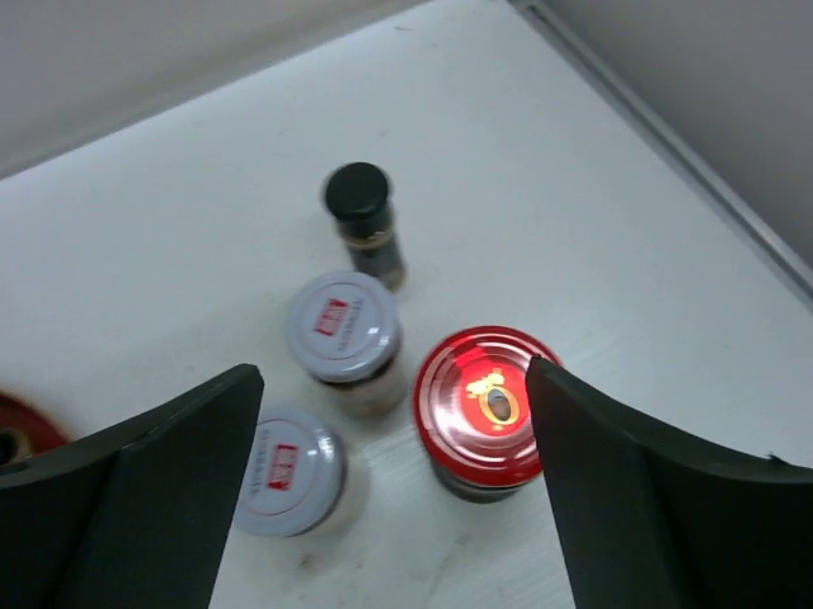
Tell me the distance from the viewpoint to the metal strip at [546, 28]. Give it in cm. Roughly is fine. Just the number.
49
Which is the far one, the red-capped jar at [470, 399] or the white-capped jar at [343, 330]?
white-capped jar
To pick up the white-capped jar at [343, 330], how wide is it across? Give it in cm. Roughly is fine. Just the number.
6
